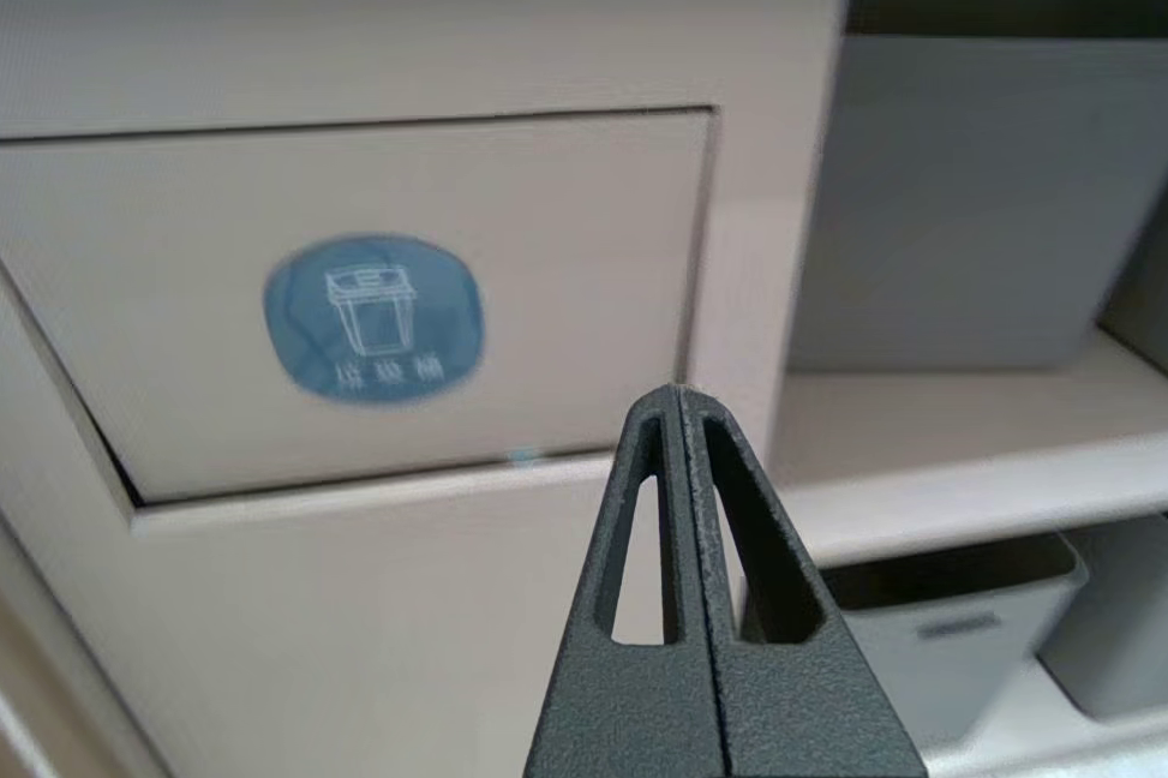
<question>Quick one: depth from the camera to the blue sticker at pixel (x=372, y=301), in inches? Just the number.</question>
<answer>14.4</answer>
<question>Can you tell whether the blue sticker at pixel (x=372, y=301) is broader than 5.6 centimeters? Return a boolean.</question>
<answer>True</answer>
